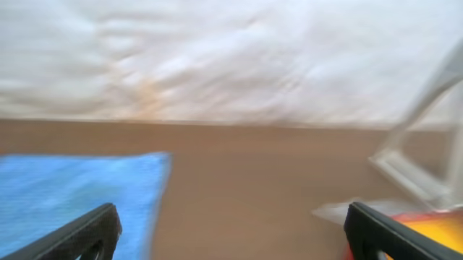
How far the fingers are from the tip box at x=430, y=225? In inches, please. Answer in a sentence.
The tip box at x=430, y=225 lies roughly 11.9 in from the fingertips.
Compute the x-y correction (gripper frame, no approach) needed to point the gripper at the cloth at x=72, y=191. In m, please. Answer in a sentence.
The alignment correction needed for the cloth at x=72, y=191 in the gripper's frame is 0.247 m left and 0.168 m down.
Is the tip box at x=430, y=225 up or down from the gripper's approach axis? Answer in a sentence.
For pointing at the tip box at x=430, y=225, the required vertical shift in the tool frame is down.
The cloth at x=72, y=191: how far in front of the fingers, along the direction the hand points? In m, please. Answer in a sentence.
Projected onto the approach axis, the distance from the fingertips to the cloth at x=72, y=191 comes to 0.190 m.
